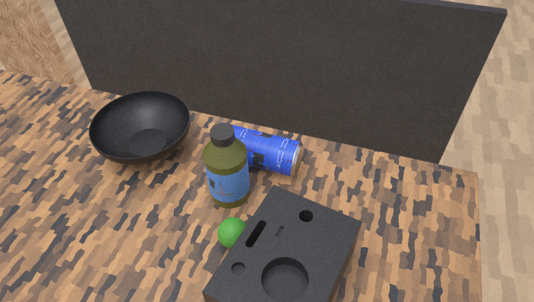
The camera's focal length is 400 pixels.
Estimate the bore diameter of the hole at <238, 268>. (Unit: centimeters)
about 1.5 centimetres
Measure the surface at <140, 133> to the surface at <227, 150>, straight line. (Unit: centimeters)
about 23.7 centimetres
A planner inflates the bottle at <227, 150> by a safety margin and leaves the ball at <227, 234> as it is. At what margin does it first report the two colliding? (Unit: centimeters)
about 3.2 centimetres
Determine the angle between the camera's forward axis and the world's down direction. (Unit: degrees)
about 43°
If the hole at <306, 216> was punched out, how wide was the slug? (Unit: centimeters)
about 1.7 centimetres
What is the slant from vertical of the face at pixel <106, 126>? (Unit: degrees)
about 43°
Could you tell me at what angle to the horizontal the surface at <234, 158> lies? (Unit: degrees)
about 57°
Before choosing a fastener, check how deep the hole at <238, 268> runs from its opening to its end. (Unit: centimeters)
about 0.7 centimetres
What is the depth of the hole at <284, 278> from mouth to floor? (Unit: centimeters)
about 1.7 centimetres
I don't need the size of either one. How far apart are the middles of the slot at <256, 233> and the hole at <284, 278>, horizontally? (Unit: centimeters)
about 6.3 centimetres
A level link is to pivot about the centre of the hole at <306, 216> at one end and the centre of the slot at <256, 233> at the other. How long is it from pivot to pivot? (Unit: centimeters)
about 6.3 centimetres
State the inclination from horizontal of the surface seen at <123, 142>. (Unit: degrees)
about 24°
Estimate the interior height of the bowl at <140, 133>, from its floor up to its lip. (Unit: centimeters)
about 4.5 centimetres
